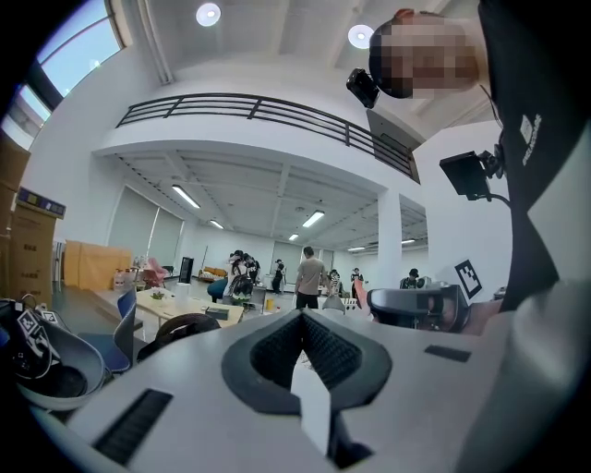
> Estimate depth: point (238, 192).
Roughly 287.2 centimetres.
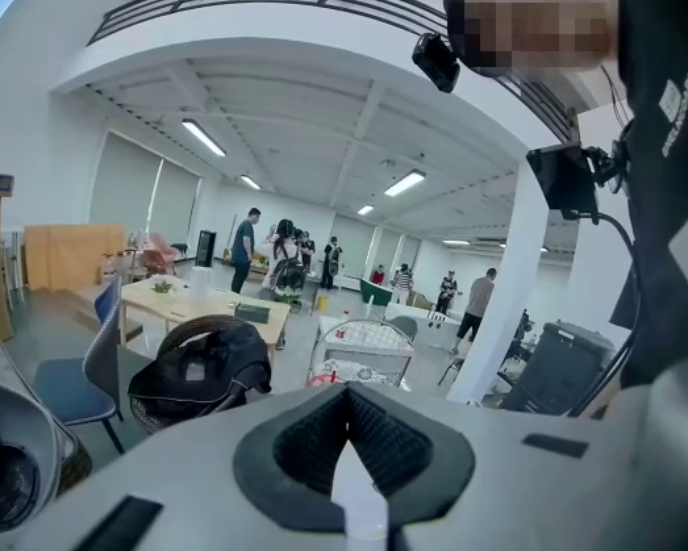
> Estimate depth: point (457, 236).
Roughly 407.6 centimetres.
